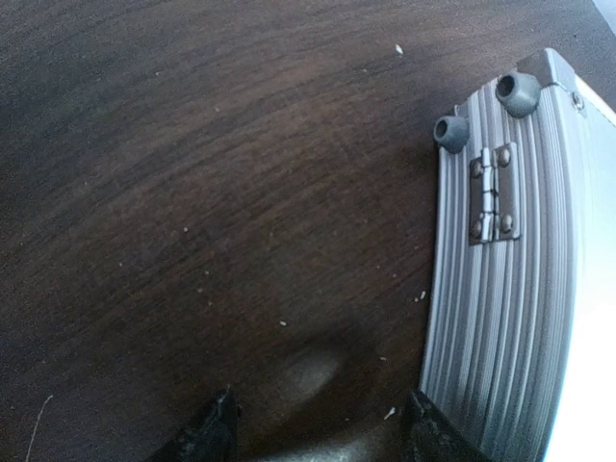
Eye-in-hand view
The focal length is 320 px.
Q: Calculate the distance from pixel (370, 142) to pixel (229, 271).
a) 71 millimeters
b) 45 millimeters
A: a
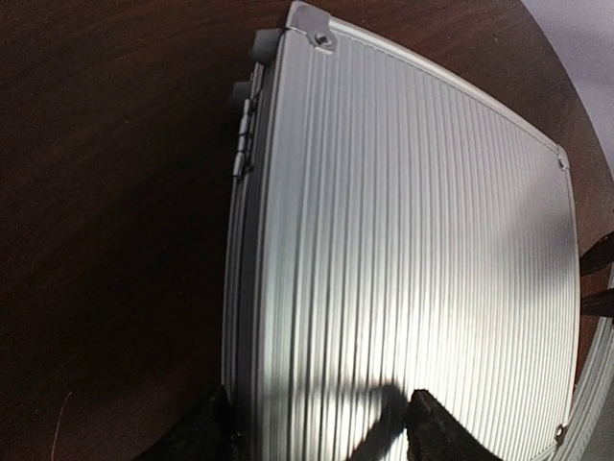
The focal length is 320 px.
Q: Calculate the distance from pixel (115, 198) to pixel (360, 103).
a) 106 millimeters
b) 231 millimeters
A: a
